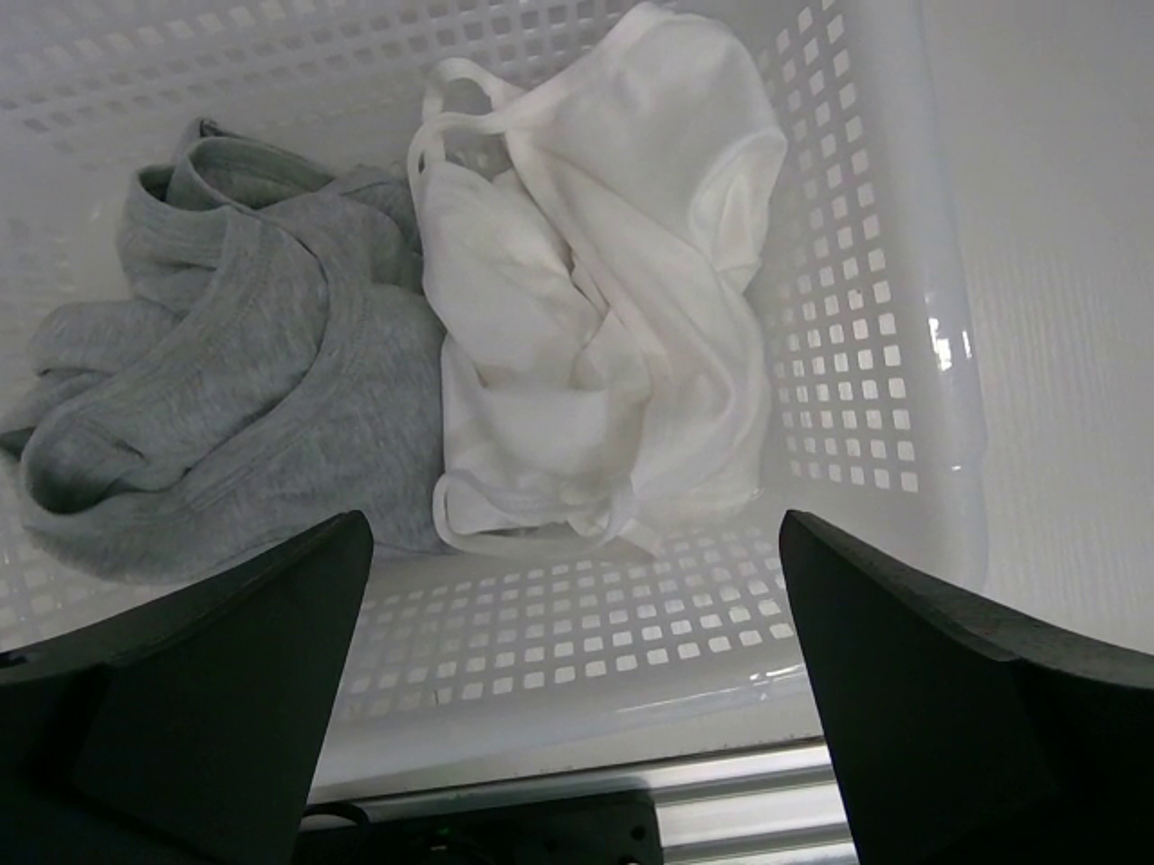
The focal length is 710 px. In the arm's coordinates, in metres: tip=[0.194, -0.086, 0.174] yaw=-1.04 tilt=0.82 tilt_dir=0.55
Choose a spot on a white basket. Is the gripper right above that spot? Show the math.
White basket: at (482, 658)
Going straight down, the gripper lands at: (584, 476)
Offset right in the picture ≈ -0.036 m
Offset up in the picture ≈ -0.066 m
Picture right, in the arm's axes = (cos(yaw), sin(yaw)) = (cos(-1.04), sin(-1.04)) = (0.506, -0.862)
Picture up, in the arm's axes = (-sin(yaw), cos(yaw)) = (0.862, 0.506)
Move = offset right × picture right + offset up × picture up = -0.036 × (0.506, -0.862) + (-0.066) × (0.862, 0.506) = (-0.075, -0.002) m
New position = tip + move = (0.194, -0.086) + (-0.075, -0.002) = (0.119, -0.088) m
Distance to move = √((-0.075)² + (-0.002)²) = 0.075 m
Lined up (within 0.02 m)? 0.075 ≥ 0.02, so no
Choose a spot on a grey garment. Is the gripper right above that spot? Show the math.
Grey garment: at (206, 415)
Going straight down, the gripper lands at: (584, 476)
Offset right in the picture ≈ -0.122 m
Offset up in the picture ≈ 0.021 m
Picture right, in the arm's axes = (cos(yaw), sin(yaw)) = (cos(-1.04), sin(-1.04)) = (0.506, -0.862)
Picture up, in the arm's axes = (-sin(yaw), cos(yaw)) = (0.862, 0.506)
Move = offset right × picture right + offset up × picture up = -0.122 × (0.506, -0.862) + 0.021 × (0.862, 0.506) = (-0.044, 0.116) m
New position = tip + move = (0.194, -0.086) + (-0.044, 0.116) = (0.150, 0.030) m
Distance to move = √((-0.044)² + 0.116²) = 0.124 m
Lined up (within 0.02 m)? 0.124 ≥ 0.02, so no
